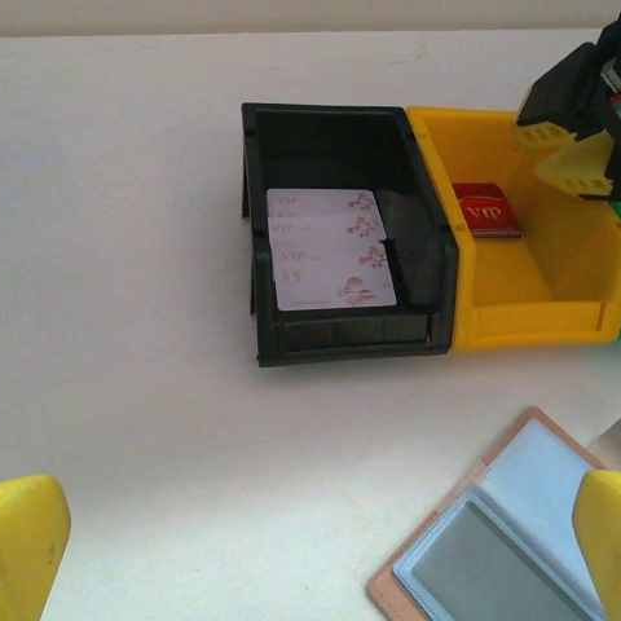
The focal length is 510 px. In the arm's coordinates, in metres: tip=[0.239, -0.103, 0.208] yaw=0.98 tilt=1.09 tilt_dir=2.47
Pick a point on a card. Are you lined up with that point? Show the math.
Card: pixel (315, 274)
Going straight down, the gripper lands at: (264, 614)
Offset right in the picture ≈ 0.025 m
Offset up in the picture ≈ 0.210 m
Picture right, in the arm's axes = (cos(yaw), sin(yaw)) = (cos(0.98), sin(0.98)) = (0.557, 0.830)
Picture up, in the arm's axes = (-sin(yaw), cos(yaw)) = (-0.830, 0.557)
Move = offset right × picture right + offset up × picture up = 0.025 × (0.557, 0.830) + 0.210 × (-0.830, 0.557) = (-0.160, 0.138) m
New position = tip + move = (0.239, -0.103) + (-0.160, 0.138) = (0.079, 0.035) m
Distance to move = √((-0.160)² + 0.138²) = 0.211 m
Lined up (within 0.02 m)? 0.211 ≥ 0.02, so no
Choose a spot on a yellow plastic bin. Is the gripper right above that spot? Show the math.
Yellow plastic bin: pixel (553, 285)
Going straight down, the gripper lands at: (264, 614)
Offset right in the picture ≈ 0.205 m
Offset up in the picture ≈ 0.212 m
Picture right, in the arm's axes = (cos(yaw), sin(yaw)) = (cos(0.98), sin(0.98)) = (0.557, 0.830)
Picture up, in the arm's axes = (-sin(yaw), cos(yaw)) = (-0.830, 0.557)
Move = offset right × picture right + offset up × picture up = 0.205 × (0.557, 0.830) + 0.212 × (-0.830, 0.557) = (-0.062, 0.288) m
New position = tip + move = (0.239, -0.103) + (-0.062, 0.288) = (0.177, 0.185) m
Distance to move = √((-0.062)² + 0.288²) = 0.295 m
Lined up (within 0.02 m)? 0.295 ≥ 0.02, so no
